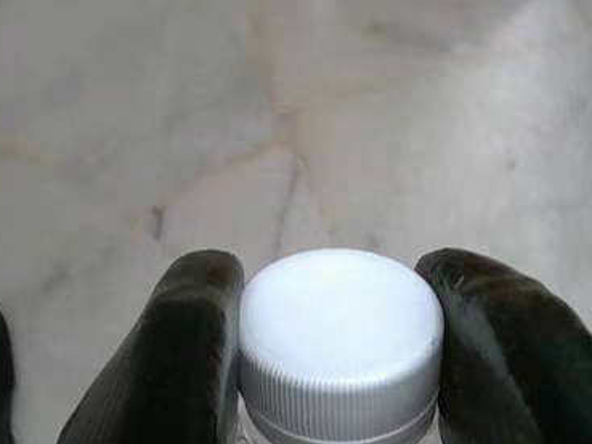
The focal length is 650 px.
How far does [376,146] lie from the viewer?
0.708 metres

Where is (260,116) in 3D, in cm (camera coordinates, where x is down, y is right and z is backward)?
(-11.3, -4.1, -70.9)

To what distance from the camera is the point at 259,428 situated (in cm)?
8.4

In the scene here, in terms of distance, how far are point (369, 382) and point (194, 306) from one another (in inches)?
0.90

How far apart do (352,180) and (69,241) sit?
306 mm

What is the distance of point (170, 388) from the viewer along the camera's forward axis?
2.40 inches

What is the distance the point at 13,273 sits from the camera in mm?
666

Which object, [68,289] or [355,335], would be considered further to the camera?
[68,289]

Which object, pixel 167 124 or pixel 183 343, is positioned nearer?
pixel 183 343

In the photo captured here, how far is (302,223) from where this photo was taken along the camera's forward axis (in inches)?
27.22

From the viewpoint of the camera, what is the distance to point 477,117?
72.1cm

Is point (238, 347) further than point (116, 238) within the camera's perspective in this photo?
No

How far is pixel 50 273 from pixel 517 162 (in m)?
0.507

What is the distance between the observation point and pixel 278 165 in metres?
0.700

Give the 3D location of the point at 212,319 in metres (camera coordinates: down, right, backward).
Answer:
(0.011, -0.009, -0.072)

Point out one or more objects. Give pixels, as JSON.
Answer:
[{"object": "capped clear plastic bottle", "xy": [337, 433]}]

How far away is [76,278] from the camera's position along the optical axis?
2.186 feet
